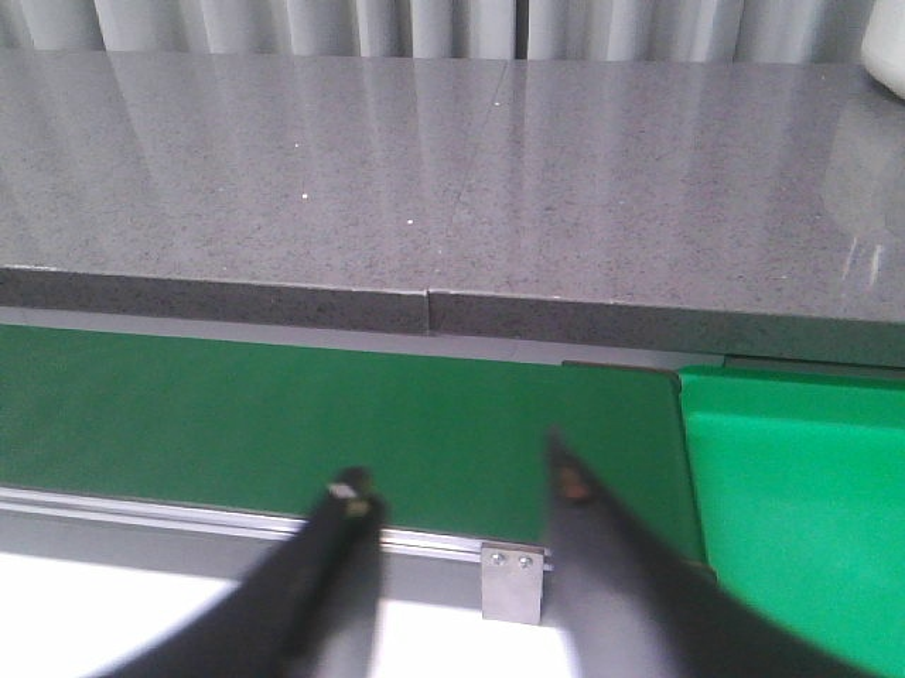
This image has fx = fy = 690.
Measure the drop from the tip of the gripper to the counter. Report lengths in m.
0.228
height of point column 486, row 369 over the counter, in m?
0.000
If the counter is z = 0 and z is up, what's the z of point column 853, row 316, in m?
0.016
